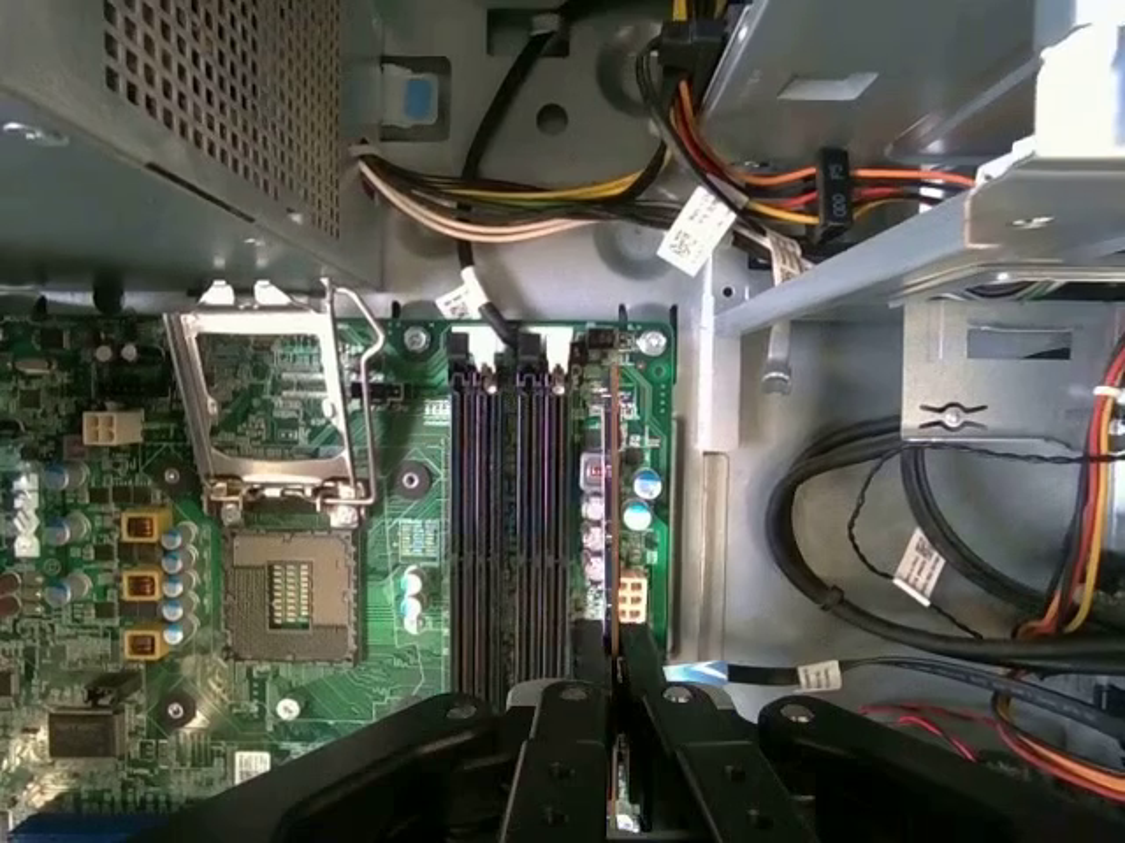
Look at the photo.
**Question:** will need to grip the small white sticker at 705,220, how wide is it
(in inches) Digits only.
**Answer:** 0.5

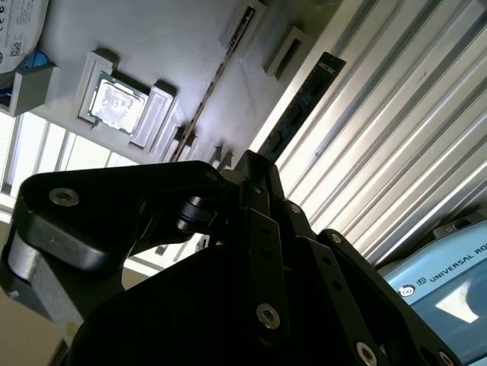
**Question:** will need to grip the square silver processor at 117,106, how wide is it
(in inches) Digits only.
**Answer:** 1.5

